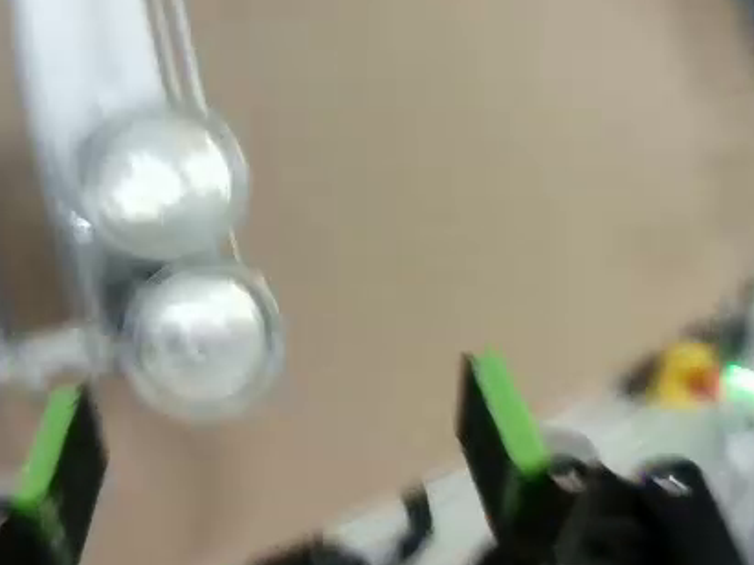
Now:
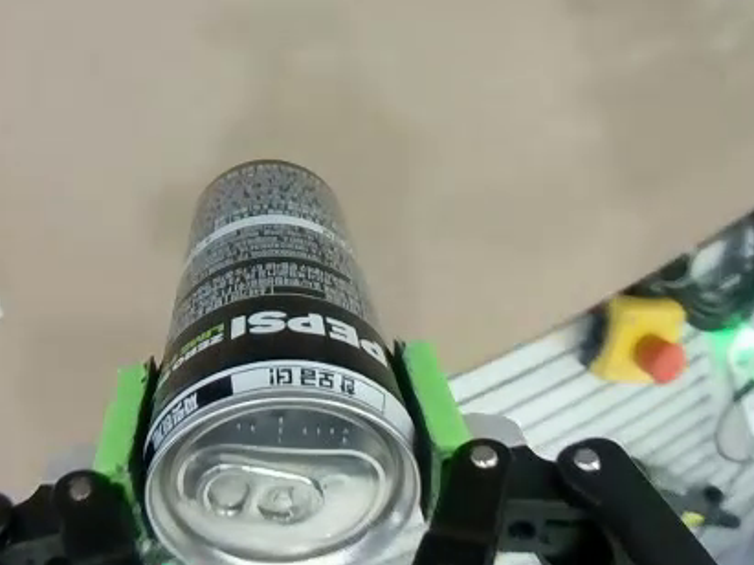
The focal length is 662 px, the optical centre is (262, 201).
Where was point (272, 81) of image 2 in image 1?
[528, 110]
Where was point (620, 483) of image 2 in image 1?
on the gripper
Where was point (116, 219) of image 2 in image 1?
[402, 213]
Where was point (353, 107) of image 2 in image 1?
[576, 143]
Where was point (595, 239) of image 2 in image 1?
[699, 273]
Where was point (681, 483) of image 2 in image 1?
hidden
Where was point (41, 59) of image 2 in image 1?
[353, 43]
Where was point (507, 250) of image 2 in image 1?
[654, 276]
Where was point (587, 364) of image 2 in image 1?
[632, 404]
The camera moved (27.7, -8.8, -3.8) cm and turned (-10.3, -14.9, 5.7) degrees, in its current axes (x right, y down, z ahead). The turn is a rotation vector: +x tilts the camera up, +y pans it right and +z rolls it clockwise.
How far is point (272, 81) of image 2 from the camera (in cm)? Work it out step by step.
Match in image 1: (528, 110)
Lens distortion: too large to triangulate
Depth ≈ 39.8 cm
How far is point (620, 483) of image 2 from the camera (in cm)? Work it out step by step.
Match in image 1: it moves with the camera, so can't triangulate
Depth ≈ 9.4 cm
